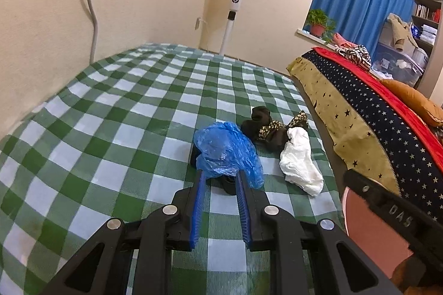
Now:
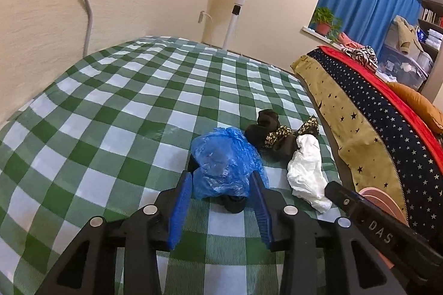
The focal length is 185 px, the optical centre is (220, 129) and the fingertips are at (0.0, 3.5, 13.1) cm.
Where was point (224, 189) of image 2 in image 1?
[223, 170]
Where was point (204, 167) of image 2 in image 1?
[205, 152]
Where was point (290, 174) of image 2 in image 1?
[282, 162]
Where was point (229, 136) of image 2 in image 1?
[226, 128]
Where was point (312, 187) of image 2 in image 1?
[303, 172]
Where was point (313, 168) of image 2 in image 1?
[303, 157]
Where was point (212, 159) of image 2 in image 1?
[212, 146]
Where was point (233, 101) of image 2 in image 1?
[230, 101]
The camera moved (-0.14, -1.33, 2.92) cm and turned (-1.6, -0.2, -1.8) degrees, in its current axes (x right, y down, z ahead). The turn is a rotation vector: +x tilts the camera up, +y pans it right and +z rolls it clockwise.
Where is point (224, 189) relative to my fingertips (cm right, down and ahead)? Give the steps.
Match in image 1: (223, 170)
Lens distortion: small
With the camera's turn undone = (223, 170) rotated by (1.6, 0.2, 1.8) degrees = (222, 165)
Disparity in y = 165 - 189 = -24 px
Pixels from centre = 165 - 129 = 36 px
Depth = (focal length · move down - pixels from centre · move ahead) / disparity = (185 · (-1.33) - 36 · 2.92) / (-24) = (-246.05 - 105.12) / (-24) = -351.17 / (-24) = 14.6 cm
Right of the camera ≈ 0.3 cm
Down from the camera ≈ 4.9 cm
From the fingertips = (right, down, depth) - fingertips = (0.3, 4.9, 14.6) - (0.0, 3.5, 13.1) = (0.3, 1.4, 1.5) cm
Would the fingertips close on that exact spot? maybe
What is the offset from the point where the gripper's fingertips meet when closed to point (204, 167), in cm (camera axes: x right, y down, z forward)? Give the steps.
Match in image 1: (205, 152)
Lens distortion: small
With the camera's turn undone = (205, 152) rotated by (1.6, 0.2, 1.8) degrees = (205, 146)
Disparity in y = 146 - 167 = -21 px
Pixels from centre = 146 - 129 = 17 px
Depth = (focal length · move down - pixels from centre · move ahead) / disparity = (185 · (-1.33) - 17 · 2.92) / (-21) = (-246.05 - 49.64) / (-21) = -295.69 / (-21) = 14.1 cm
Right of the camera = (x - centre x) · depth / focal length = (204 - 220) · 14.1 / 185 = -1.2 cm
Down from the camera = (y - centre y) · depth / focal length = (167 - 129) · 14.1 / 185 = 2.9 cm
From the fingertips = (right, down, depth) - fingertips = (-1.2, 2.9, 14.1) - (0.0, 3.5, 13.1) = (-1.2, -0.6, 1.0) cm
Would the fingertips close on that exact spot? maybe
